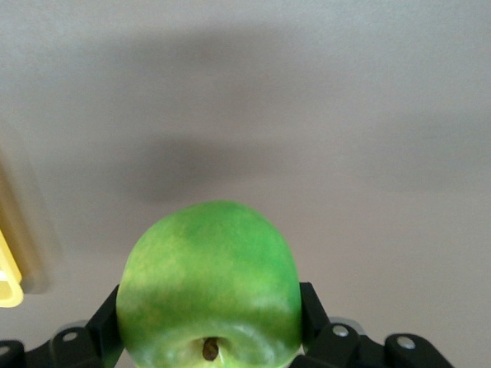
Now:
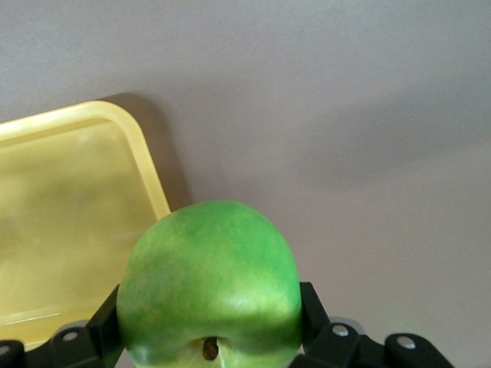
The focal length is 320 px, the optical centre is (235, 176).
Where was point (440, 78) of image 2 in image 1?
[207, 172]
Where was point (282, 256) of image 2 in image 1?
moved
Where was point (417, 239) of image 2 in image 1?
hidden
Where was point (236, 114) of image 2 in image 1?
[49, 162]
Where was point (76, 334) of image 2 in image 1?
on the gripper
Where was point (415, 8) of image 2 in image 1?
[182, 117]
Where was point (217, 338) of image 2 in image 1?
moved
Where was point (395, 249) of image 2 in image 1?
hidden
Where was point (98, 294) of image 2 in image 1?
out of view
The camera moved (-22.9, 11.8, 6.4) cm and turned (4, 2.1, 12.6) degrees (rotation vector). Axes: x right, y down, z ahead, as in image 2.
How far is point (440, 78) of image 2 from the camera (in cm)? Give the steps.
In image 1: (207, 172)
Lens distortion: small
With the camera's turn undone = (207, 172) rotated by (-4, -2.1, -12.6) degrees = (197, 202)
Parallax in x = 197 - 440 = -243 px
Pixels from centre = 197 - 235 = -38 px
Depth = (focal length · move right - pixels from centre · move ahead) / parallax = (320 · (-22.9) - (-38) · 6.4) / (-243) = (-7328 - (-243.2)) / (-243) = -7084.8 / (-243) = 29.2 cm
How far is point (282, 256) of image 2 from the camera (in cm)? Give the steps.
In image 1: it moved, so can't triangulate
Depth ≈ 13.3 cm
